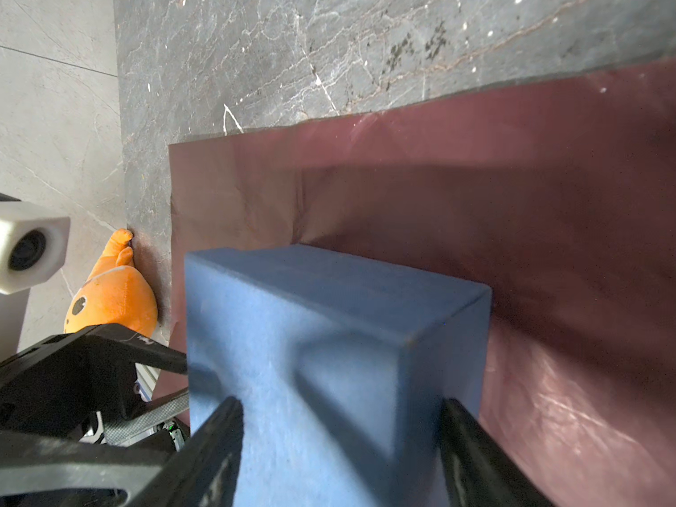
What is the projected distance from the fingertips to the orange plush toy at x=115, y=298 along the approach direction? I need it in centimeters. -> 23.9
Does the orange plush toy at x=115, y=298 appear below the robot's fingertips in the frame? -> no
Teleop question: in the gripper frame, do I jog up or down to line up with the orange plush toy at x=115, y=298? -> down
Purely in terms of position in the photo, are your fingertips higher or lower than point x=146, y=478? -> higher
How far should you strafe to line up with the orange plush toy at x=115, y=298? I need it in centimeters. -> 27.4 left
